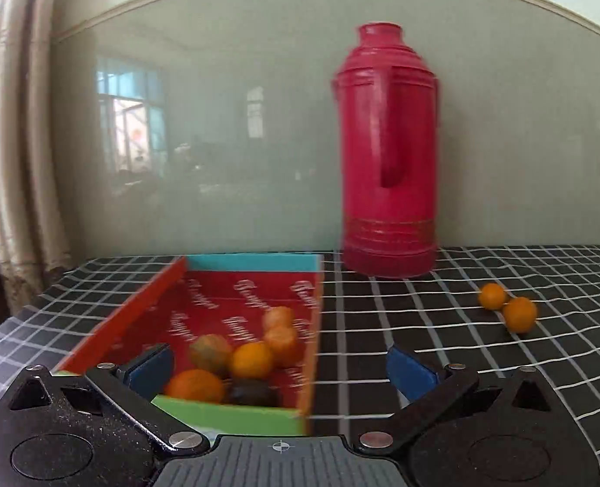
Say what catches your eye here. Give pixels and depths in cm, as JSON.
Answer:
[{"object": "black checked tablecloth", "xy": [369, 328], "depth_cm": 31.4}, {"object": "tall red thermos", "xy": [388, 154], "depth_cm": 37.1}, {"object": "red-lined cardboard box", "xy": [151, 307], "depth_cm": 29.4}]

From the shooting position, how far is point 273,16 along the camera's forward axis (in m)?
0.469

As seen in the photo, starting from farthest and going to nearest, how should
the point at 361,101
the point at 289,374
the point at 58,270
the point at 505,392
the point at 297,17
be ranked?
the point at 58,270 > the point at 297,17 > the point at 361,101 > the point at 289,374 > the point at 505,392

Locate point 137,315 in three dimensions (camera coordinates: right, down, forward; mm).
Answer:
(-150, 65, 268)

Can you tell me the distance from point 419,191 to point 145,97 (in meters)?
0.505

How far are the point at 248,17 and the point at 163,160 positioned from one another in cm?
30.9

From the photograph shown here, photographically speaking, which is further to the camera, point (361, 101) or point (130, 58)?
point (130, 58)

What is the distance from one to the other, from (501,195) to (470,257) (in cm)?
15.4

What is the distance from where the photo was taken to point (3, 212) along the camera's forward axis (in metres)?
0.424

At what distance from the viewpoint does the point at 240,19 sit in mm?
473

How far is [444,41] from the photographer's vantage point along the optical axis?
0.455 metres

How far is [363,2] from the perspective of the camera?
44.9 centimetres

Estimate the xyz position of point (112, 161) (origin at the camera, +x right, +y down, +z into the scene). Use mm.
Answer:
(-368, -171, 556)

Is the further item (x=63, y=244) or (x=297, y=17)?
(x=63, y=244)

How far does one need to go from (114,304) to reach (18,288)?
32.4 centimetres

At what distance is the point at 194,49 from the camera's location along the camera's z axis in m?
0.493

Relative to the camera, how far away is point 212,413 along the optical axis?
14.7 centimetres

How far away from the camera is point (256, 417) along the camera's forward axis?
0.478ft
